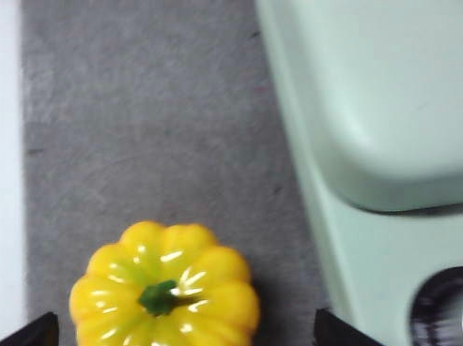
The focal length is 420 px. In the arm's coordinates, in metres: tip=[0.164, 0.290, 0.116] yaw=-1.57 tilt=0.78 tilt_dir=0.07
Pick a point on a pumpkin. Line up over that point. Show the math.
Pumpkin: at (164, 314)
Where the gripper would land: (193, 342)
Gap right in the image ≈ -0.011 m
Gap up in the image ≈ 0.011 m
Image right, in the arm's axes = (cos(yaw), sin(yaw)) = (cos(-1.57), sin(-1.57)) = (0.001, -1.000)
Image up, in the arm's axes = (-sin(yaw), cos(yaw)) = (1.000, 0.001)
Move = gap right × image right + gap up × image up = -0.011 × (0.001, -1.000) + 0.011 × (1.000, 0.001) = (0.011, 0.011) m
New position = tip + move = (0.164, 0.290) + (0.011, 0.011) = (0.175, 0.301) m
Distance to move = √(0.011² + 0.011²) = 0.016 m
Lined up already (within 0.02 m)? 0.016 < 0.02, so yes
